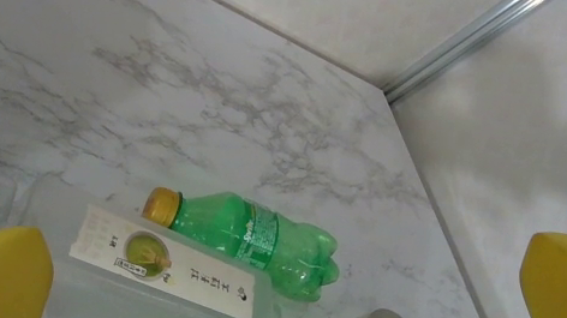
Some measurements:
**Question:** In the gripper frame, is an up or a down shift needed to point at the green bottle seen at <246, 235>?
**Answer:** down

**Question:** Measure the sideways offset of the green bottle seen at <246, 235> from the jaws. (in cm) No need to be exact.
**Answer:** left: 3 centimetres

